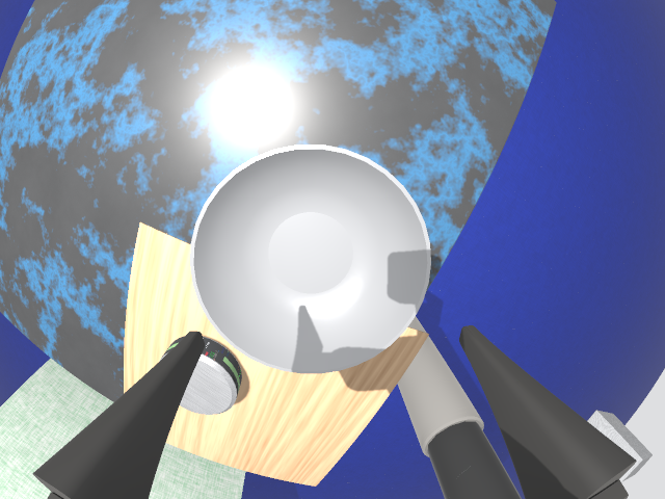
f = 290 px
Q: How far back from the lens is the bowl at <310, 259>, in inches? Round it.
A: Its depth is about 10 inches.
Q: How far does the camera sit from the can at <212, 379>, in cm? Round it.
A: Close to 24 centimeters.
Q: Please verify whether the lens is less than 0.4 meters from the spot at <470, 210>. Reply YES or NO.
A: YES.
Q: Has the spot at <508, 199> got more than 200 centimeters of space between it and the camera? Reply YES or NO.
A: NO.
